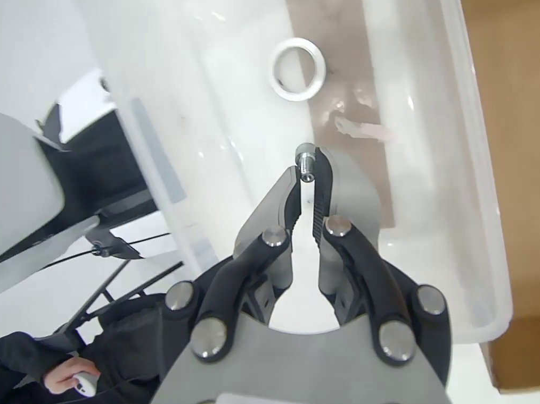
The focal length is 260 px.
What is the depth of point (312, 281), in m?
0.28
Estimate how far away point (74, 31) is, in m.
1.03
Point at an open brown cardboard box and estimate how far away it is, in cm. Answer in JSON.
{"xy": [537, 109], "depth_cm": 18.3}
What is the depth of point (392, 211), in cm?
23.6
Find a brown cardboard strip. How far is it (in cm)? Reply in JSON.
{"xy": [345, 29], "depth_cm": 20.5}
